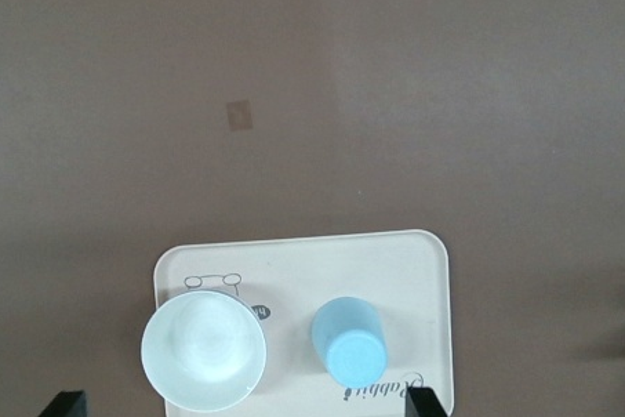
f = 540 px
Out of the white bowl located at (202,351) and the light blue cup, which is closer to where the gripper's fingertips are?
The light blue cup.

Consider the white bowl located at (202,351). Is the tray located at (417,258) to its right or its left in the image?
Right.

To put the tray located at (417,258) at the white bowl located at (202,351), which way in the frame must it move? Answer with up or down.
Down.

Is advancing the gripper 1 m too little to take its fingertips up to the tray located at (417,258)?
No.

